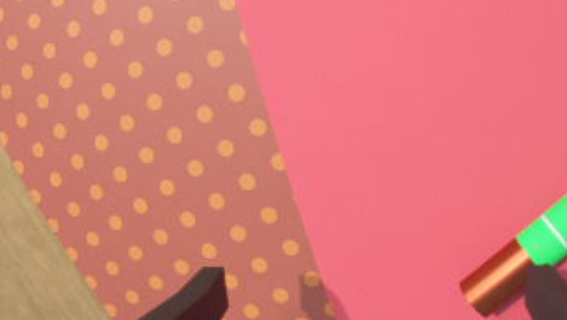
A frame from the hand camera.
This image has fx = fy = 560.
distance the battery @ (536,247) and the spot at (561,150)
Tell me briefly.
About 1.6 inches, straight-line.
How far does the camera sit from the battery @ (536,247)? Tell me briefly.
About 7.5 inches from the camera.
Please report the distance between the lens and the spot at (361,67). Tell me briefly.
About 8.1 inches from the camera.
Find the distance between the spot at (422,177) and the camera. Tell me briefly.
I'd estimate 8.3 inches.
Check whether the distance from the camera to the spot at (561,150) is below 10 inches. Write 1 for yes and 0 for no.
1
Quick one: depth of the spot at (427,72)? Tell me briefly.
Estimated at 8.0 inches.
